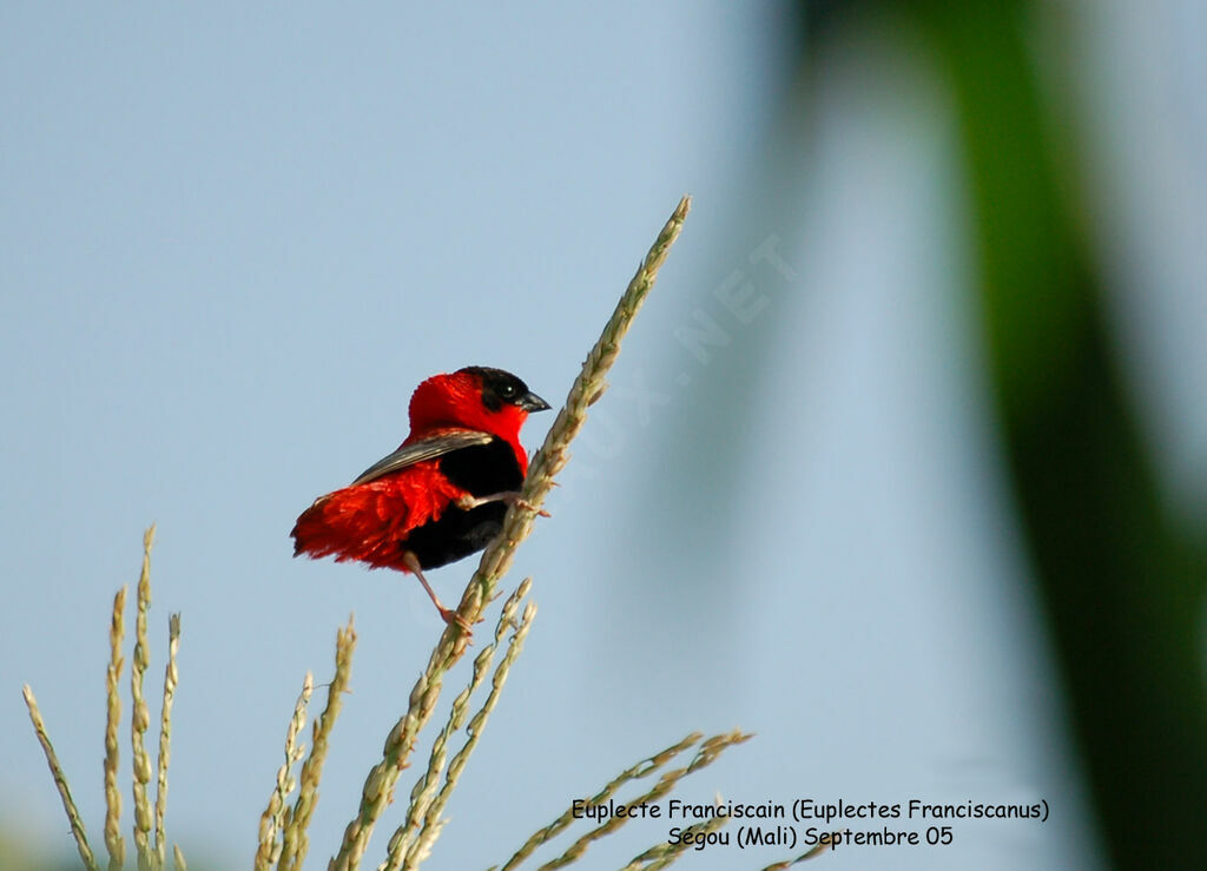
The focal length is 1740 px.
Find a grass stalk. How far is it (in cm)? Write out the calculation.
Location: (502, 549)
Edges: (338, 868), (686, 197)
Size in the image = sqrt((686 - 338)**2 + (868 - 197)**2) = 756 px
Physical size ~ 26.5 cm
Depth = focal length * physical size / size in the image = 1740 * 26.5 / 756 = 61.0 cm
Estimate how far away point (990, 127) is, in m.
0.41
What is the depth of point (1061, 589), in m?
0.40
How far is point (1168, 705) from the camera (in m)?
0.40
